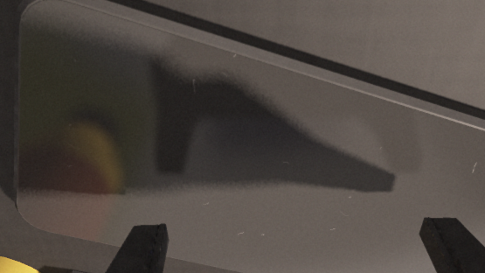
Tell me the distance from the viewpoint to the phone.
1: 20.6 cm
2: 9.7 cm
2
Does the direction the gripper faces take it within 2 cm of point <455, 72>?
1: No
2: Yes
1
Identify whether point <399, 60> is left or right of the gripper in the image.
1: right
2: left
1
